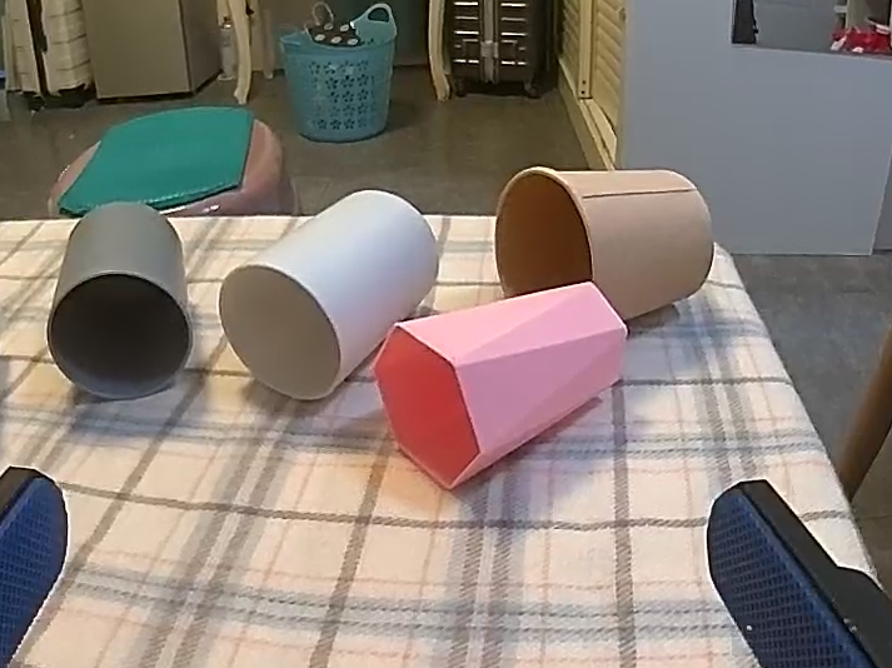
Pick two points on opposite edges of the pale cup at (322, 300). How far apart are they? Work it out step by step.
Real span ≈ 11.6 cm
Edges: (242, 362), (427, 221)
Span in the image = √((427 − 242)² + (362 − 221)²) = 233 px
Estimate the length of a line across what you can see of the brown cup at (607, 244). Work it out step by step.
Real span ≈ 11.8 cm
Edges: (494, 241), (713, 248)
Span in the image = √((713 − 494)² + (248 − 241)²) = 219 px
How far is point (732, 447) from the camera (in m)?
0.307
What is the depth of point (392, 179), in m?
1.982
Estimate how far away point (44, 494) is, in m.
0.099
